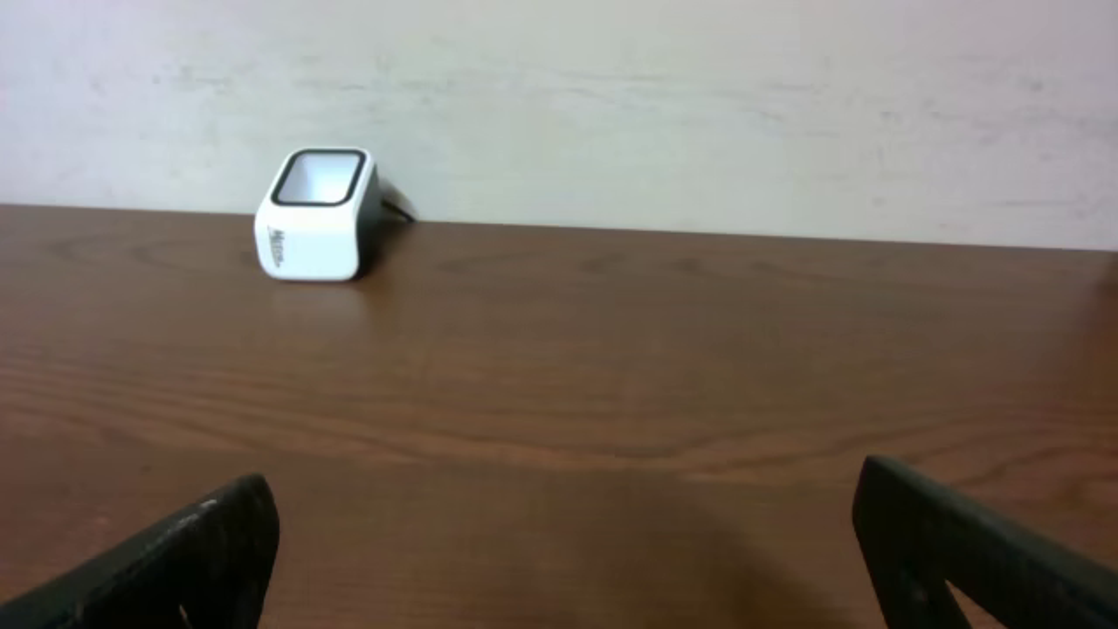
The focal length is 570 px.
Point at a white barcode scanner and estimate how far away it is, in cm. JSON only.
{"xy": [320, 203], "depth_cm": 48.4}
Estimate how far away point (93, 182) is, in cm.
62.2
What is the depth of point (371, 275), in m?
0.512
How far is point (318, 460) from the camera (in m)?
0.322
